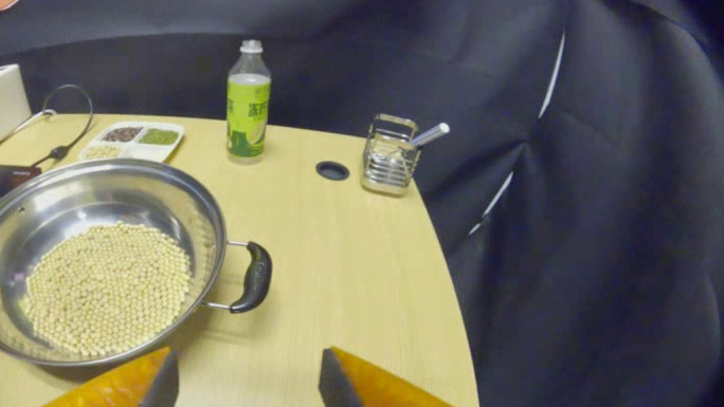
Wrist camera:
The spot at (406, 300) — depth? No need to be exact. About 0.37 metres from the camera.
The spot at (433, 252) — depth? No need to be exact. About 0.46 metres from the camera.
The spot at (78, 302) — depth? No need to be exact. About 0.23 metres from the camera.
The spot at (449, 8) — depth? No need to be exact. About 0.64 metres from the camera.
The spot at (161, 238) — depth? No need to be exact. About 0.33 metres from the camera.
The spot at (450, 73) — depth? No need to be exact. About 0.74 metres from the camera.
